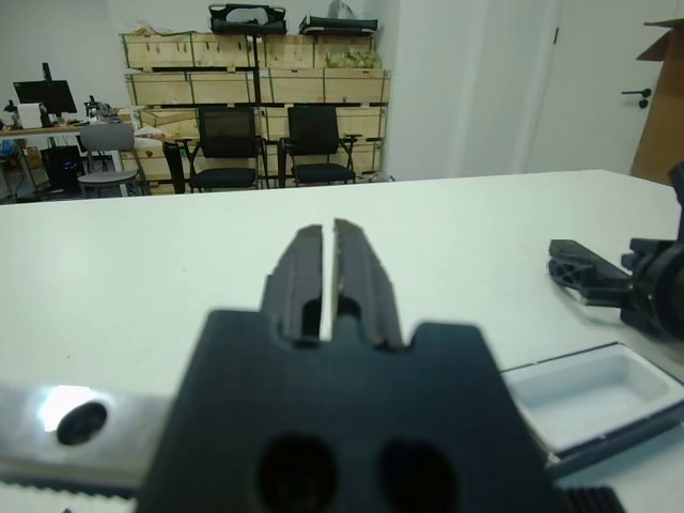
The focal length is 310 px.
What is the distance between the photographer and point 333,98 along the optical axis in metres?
2.54

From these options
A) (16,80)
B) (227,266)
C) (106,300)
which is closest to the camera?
(106,300)

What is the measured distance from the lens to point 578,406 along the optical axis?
0.17m

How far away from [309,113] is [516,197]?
214.3 cm

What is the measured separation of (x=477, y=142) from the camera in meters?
2.67

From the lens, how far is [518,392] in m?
0.17

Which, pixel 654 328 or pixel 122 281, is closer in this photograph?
pixel 654 328

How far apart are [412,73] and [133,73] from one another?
2.18 meters

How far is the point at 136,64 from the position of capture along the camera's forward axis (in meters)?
2.47

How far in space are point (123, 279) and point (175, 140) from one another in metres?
2.60

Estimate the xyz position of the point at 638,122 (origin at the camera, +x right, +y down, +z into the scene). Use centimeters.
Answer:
(200.5, -86.3, 193.9)

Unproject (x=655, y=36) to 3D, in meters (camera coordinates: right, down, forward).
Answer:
(1.995, -1.329, 1.755)

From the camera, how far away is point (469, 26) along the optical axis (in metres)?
2.33

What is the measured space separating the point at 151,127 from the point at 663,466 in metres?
3.16

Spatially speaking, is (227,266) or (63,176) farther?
(63,176)

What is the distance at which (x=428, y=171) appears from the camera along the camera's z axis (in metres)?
2.73

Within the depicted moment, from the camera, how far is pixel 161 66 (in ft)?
8.15

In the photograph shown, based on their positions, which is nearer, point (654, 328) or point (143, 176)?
point (654, 328)

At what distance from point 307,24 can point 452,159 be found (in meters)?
1.59

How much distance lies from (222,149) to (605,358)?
8.405 ft

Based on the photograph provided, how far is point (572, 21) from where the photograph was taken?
2.27 m

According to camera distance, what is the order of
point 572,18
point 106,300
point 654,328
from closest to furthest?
1. point 654,328
2. point 106,300
3. point 572,18

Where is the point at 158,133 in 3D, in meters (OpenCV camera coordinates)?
(-1.327, -1.009, 2.542)
